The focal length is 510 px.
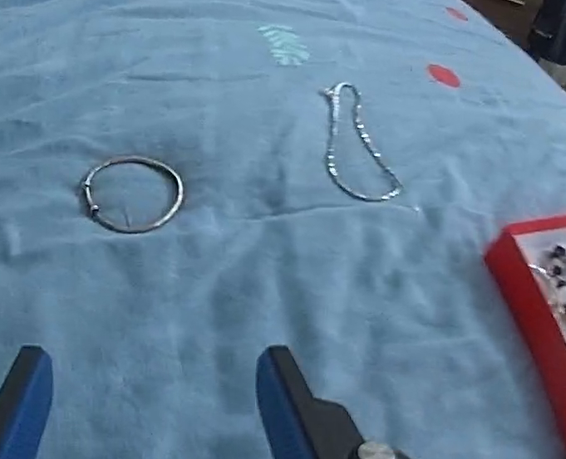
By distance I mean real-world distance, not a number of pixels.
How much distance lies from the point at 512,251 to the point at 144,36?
0.398 metres

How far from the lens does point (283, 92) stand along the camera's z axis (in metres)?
0.466

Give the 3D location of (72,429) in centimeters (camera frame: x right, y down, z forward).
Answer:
(-10.1, 10.3, 22.7)

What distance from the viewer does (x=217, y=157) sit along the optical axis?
380 millimetres

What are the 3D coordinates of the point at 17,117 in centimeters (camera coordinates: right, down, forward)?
(-20.5, -9.0, 35.4)

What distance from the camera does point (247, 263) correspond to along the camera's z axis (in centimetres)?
32.3

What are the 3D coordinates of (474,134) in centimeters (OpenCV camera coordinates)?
(20.7, -9.6, 50.7)

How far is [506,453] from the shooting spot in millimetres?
274

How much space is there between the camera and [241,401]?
26.3 cm

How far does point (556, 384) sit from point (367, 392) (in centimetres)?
14.7

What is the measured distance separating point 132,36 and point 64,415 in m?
0.388

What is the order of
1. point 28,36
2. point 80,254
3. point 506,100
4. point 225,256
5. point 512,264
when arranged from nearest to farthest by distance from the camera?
point 80,254 → point 225,256 → point 512,264 → point 28,36 → point 506,100

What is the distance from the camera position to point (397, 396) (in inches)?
11.19

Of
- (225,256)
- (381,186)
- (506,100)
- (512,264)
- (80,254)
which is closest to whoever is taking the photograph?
(80,254)

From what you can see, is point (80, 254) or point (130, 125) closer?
point (80, 254)

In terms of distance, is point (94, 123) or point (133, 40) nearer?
point (94, 123)

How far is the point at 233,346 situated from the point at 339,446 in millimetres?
204

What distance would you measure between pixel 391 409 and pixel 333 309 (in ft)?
0.238

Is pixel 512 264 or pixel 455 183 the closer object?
pixel 512 264

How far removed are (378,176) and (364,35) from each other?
0.291 metres

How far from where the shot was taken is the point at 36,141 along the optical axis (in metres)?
0.344

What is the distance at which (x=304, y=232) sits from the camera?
35.0 cm

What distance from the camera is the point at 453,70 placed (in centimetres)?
61.2
